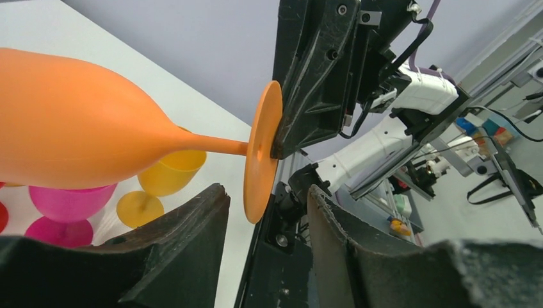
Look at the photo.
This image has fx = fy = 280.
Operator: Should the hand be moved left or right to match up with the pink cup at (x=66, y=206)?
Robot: left
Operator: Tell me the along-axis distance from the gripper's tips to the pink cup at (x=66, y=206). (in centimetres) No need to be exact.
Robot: approx. 5 centimetres
